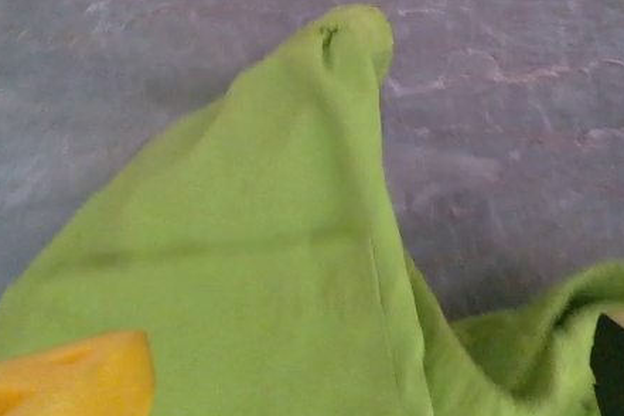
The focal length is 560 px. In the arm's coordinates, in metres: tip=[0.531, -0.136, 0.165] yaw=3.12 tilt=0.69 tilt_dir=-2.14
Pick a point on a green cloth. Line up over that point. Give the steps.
Green cloth: at (242, 244)
Going straight down, the gripper lands at: (254, 276)
Offset right in the image ≈ -0.004 m
Offset up in the image ≈ 0.011 m
Image right, in the arm's axes = (cos(yaw), sin(yaw)) = (cos(3.12), sin(3.12)) = (-1.000, 0.022)
Image up, in the arm's axes = (-sin(yaw), cos(yaw)) = (-0.022, -1.000)
Move = offset right × image right + offset up × image up = -0.004 × (-1.000, 0.022) + 0.011 × (-0.022, -1.000) = (0.004, -0.011) m
Goal = tip + move = (0.531, -0.136) + (0.004, -0.011) = (0.535, -0.147) m
Length of the move = √(0.004² + (-0.011)²) = 0.012 m
Lined up to begin with (within 0.02 m)? 0.012 < 0.02, so yes
